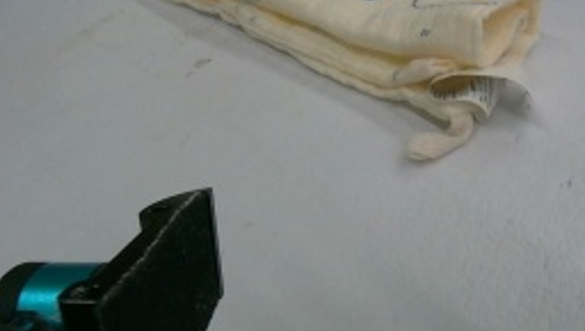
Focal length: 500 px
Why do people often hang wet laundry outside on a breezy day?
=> Moving air carries moisture away, so the laundry dries faster.
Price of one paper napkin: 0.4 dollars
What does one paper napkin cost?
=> 0.4 dollars
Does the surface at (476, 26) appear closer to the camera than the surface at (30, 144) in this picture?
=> yep
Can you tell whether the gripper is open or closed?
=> No, only one black gripper part is in view, so I can't tell whether it is open or closed.
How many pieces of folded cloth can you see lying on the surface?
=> There is one piece of folded cloth on the surface.
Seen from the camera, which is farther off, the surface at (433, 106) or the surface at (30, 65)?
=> the surface at (30, 65)
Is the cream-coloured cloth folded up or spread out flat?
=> The cream-coloured cloth is folded up.
